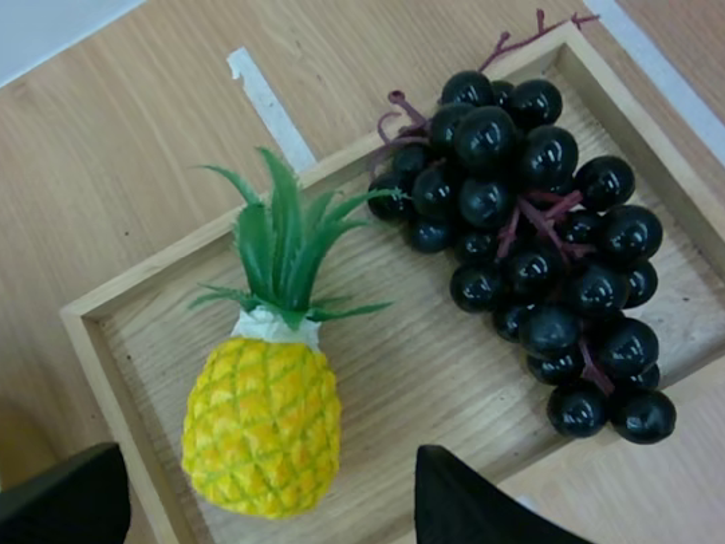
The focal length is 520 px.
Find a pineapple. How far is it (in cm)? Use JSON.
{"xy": [261, 429], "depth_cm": 16.8}
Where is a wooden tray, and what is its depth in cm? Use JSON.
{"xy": [425, 371], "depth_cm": 22.3}
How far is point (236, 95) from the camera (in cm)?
27.0
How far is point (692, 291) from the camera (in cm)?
21.6
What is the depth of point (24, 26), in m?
0.267
